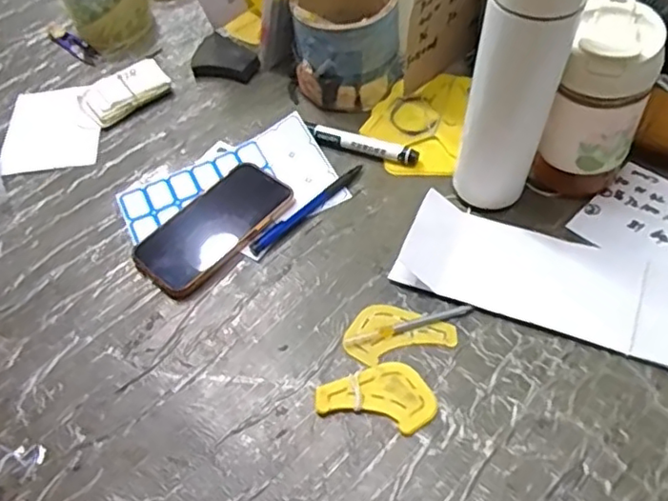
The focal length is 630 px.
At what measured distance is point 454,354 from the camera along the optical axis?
0.49m

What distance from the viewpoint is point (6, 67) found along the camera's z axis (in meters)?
0.79

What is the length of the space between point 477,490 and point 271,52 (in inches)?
20.24

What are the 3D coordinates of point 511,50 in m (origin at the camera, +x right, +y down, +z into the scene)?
(0.127, -0.144, 0.449)

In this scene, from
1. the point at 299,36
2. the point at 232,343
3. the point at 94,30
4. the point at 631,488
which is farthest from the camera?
the point at 94,30

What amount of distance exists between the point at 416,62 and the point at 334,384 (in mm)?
345

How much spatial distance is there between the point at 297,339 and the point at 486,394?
0.498ft

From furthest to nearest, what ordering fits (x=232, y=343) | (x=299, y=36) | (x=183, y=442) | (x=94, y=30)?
(x=94, y=30) > (x=299, y=36) > (x=232, y=343) > (x=183, y=442)

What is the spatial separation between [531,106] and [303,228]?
8.75 inches

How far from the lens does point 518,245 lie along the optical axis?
53.7cm

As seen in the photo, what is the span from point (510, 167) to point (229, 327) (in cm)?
27.4

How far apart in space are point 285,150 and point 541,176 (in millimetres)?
250

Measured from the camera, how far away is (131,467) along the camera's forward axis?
1.486ft

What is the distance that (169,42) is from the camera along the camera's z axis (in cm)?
79.6

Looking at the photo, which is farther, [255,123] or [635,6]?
[255,123]

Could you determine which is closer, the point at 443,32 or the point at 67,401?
the point at 67,401

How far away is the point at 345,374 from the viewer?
19.02 inches

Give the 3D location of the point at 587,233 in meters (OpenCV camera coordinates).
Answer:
(0.222, -0.015, 0.549)

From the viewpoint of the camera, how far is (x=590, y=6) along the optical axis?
49.0cm

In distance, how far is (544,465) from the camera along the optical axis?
1.417ft

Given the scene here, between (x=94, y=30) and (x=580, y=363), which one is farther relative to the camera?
(x=94, y=30)

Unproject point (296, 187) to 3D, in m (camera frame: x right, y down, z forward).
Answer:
(-0.036, -0.061, 0.606)

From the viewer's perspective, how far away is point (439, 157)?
61.7 centimetres
